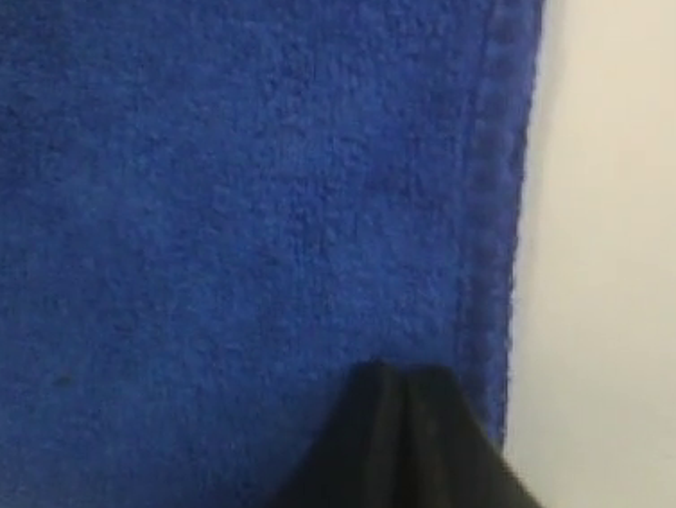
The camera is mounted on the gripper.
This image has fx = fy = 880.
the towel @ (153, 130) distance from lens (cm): 13.4
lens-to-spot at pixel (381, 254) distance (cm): 12.8
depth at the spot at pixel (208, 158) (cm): 13.3
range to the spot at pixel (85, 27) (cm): 13.3
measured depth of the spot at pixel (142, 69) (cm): 13.2
